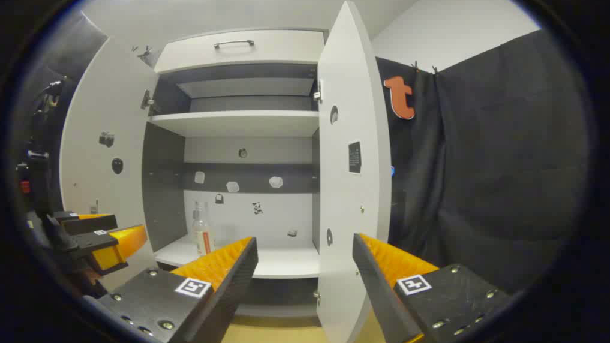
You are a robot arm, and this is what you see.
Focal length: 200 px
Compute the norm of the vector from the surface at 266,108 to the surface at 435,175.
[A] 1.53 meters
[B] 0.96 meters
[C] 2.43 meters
B
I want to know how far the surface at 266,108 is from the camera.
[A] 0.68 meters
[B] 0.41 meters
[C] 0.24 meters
A
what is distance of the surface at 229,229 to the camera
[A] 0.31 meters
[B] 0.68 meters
B
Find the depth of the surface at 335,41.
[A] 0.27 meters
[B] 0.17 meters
A
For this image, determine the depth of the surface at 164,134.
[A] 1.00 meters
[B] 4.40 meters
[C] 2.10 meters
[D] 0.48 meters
D
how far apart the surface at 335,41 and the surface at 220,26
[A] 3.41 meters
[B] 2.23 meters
B
